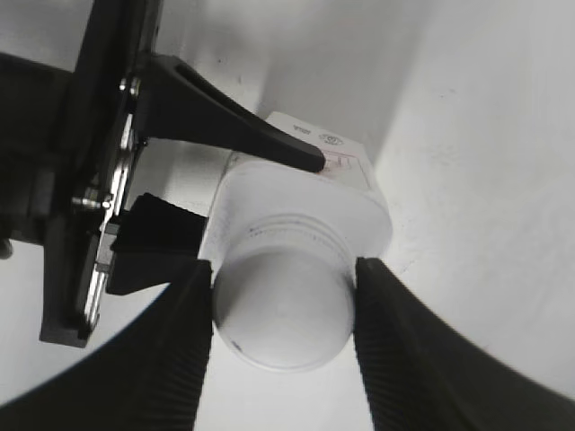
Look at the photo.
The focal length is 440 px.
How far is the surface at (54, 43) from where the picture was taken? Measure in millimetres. ~218 mm
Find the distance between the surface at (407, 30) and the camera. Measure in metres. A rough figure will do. ~0.20 m
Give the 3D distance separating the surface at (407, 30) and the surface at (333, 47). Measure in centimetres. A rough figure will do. ~3 cm
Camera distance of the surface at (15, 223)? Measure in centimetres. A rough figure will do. ~15 cm
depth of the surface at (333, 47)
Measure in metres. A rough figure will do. ~0.21 m
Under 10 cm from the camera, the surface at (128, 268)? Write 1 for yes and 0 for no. 0
